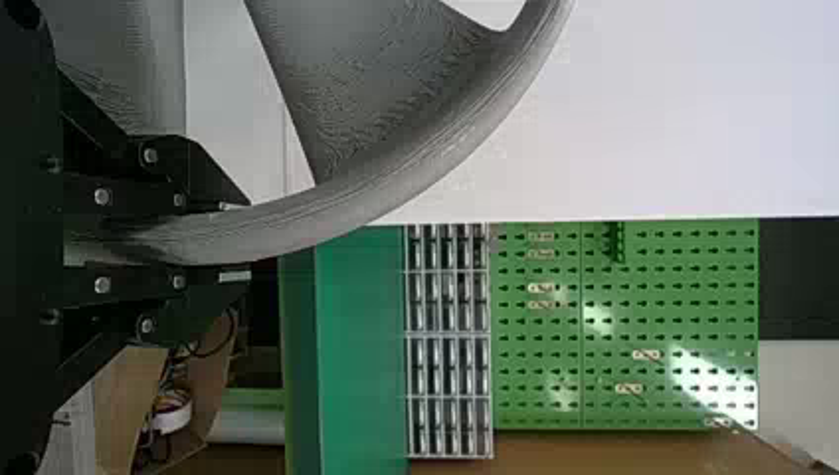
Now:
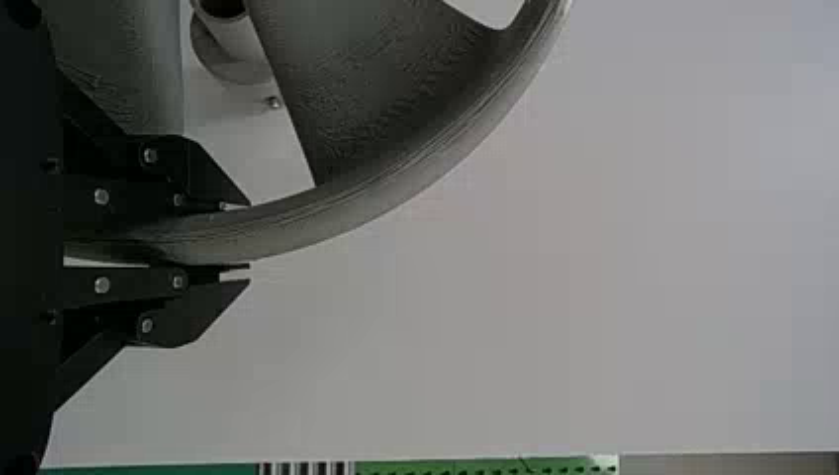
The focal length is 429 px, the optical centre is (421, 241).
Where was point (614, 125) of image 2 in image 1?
out of view
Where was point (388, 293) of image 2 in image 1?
[607, 73]
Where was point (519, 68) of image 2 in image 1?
moved
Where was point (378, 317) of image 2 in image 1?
[599, 94]
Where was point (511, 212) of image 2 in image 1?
out of view
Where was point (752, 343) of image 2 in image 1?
out of view
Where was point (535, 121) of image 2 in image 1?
out of view
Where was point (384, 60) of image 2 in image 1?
moved
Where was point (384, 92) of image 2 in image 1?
moved
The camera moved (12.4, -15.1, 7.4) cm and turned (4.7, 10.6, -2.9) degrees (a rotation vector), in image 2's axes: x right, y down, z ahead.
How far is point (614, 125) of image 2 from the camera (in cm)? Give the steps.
Match in image 1: out of view, so can't triangulate
Estimated depth ≈ 36.6 cm
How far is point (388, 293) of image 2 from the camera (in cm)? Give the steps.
Match in image 1: (607, 73)
Lens distortion: small
Without the rotation = (607, 73) rotated by (-4.7, -10.6, 2.9) degrees = (522, 128)
Shift in y = 128 - 293 = -165 px
Pixels from centre = 128 - 241 = -113 px
Depth = (focal length * move down - pixels from centre * move ahead) / shift = (429 * (-15.1) - (-113) * 7.4) / (-165) = (-6477.9 - (-836.2)) / (-165) = -5641.7 / (-165) = 34.2 cm
